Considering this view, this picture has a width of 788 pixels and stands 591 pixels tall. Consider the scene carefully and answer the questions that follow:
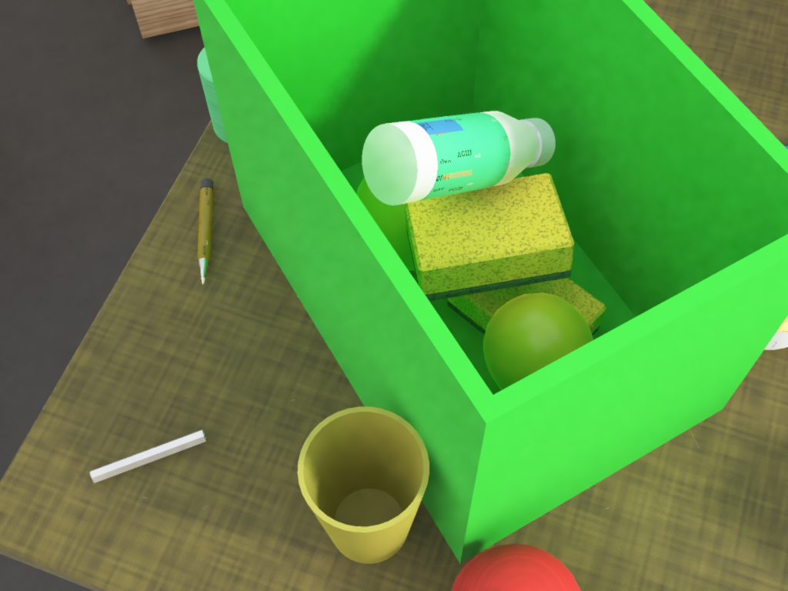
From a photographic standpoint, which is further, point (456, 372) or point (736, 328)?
point (736, 328)

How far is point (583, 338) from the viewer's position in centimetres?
57.9

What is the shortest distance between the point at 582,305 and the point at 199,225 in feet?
0.90

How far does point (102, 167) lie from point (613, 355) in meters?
1.54

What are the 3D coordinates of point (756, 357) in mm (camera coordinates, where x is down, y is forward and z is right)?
(36, 583, 210)

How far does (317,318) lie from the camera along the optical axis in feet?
2.18

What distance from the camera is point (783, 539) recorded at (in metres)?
0.61

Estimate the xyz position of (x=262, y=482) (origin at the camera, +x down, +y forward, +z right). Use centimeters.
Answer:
(11.7, 63.0, -8.2)

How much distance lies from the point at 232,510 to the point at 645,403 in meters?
0.26

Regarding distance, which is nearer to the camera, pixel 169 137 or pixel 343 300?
pixel 343 300

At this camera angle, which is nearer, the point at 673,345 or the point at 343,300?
the point at 673,345

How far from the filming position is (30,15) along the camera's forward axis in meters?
2.00

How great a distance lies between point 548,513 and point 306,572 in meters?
0.15

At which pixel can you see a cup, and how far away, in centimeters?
[364, 480], 61.3 centimeters

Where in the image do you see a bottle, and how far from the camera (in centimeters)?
[452,155], 54.9 centimeters

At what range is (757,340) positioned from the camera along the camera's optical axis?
1.803 ft

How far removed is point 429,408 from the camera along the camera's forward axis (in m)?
0.49

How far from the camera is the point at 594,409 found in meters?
0.48

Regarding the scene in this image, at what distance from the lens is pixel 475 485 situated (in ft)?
1.57
